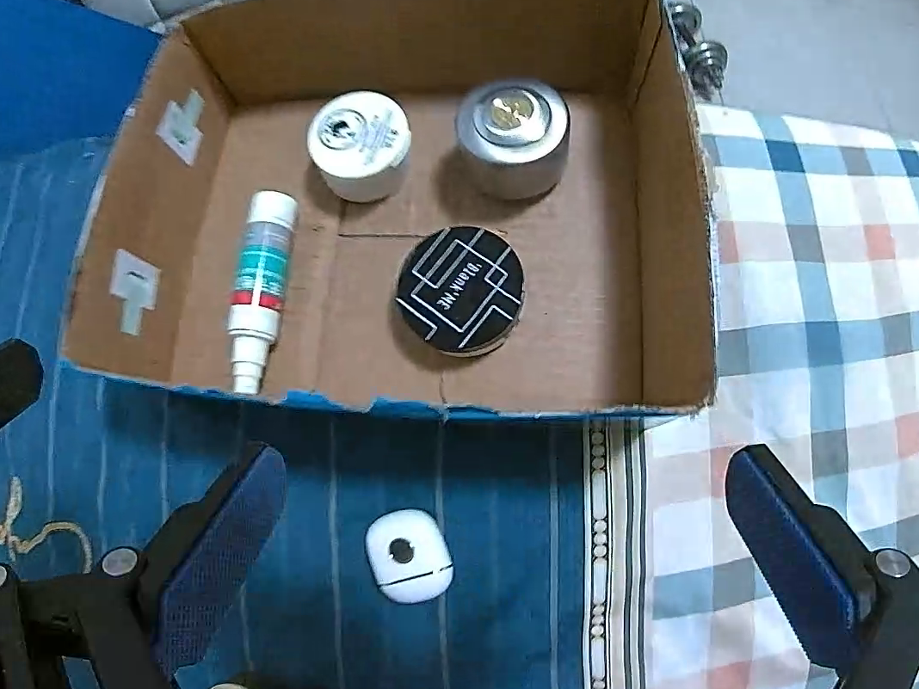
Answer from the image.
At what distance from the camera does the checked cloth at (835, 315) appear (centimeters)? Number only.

30.2

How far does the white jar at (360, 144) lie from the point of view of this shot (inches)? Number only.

12.2

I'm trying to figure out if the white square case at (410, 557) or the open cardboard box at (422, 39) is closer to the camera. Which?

white square case

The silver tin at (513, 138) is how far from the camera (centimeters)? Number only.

29.0

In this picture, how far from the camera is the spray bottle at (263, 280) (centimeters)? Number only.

29.5

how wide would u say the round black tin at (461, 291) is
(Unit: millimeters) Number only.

71

